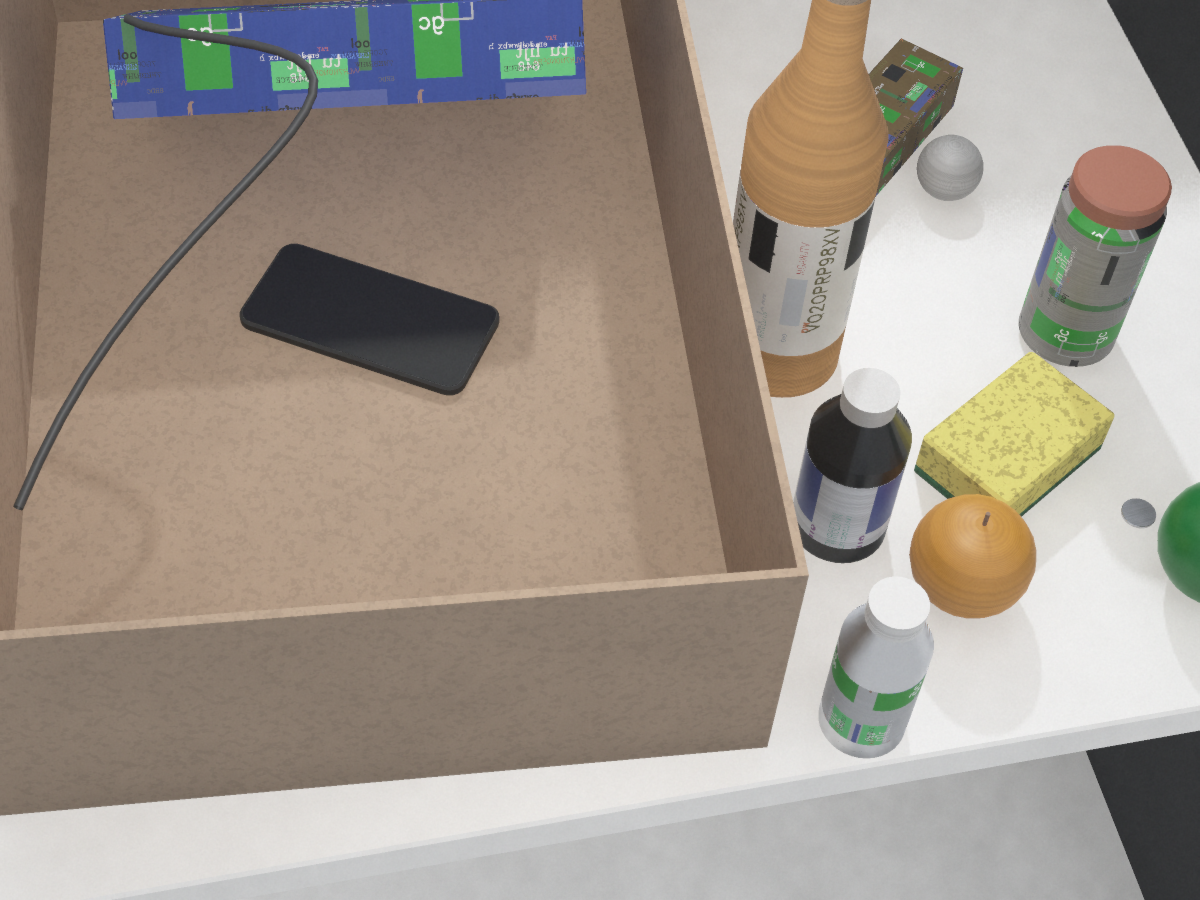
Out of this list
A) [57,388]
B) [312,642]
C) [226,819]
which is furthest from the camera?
[57,388]

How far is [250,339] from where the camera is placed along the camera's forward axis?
1150mm

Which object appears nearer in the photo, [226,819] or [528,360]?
[226,819]

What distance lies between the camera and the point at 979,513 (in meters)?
1.02

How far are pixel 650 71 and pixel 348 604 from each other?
50.9 centimetres

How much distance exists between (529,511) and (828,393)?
202mm

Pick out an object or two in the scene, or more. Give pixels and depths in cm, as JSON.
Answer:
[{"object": "bottle", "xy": [877, 670], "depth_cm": 93.4}, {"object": "coin", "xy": [1138, 513], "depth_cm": 110.1}]

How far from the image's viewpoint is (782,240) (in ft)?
3.40

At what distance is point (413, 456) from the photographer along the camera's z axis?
110.3 cm

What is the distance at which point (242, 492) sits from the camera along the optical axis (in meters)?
1.08

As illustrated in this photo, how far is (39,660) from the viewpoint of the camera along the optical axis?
848mm

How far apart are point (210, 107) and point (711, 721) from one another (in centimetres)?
45.7

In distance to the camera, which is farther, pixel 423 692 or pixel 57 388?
pixel 57 388

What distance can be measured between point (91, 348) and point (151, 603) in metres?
0.19

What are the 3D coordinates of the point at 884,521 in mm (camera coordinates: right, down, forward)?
(159, 40, 1056)

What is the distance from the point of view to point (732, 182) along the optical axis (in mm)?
1248

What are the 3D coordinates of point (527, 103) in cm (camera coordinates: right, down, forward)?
(-4.9, -23.4, 128.0)

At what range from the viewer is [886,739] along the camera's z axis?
3.242 ft
